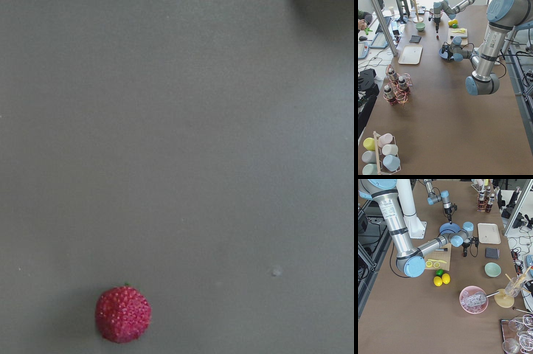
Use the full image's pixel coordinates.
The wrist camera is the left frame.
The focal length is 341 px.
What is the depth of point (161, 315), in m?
0.209
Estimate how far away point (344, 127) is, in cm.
20.6
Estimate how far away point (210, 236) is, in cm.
20.8
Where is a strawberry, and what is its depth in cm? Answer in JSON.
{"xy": [124, 314], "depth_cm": 18.4}
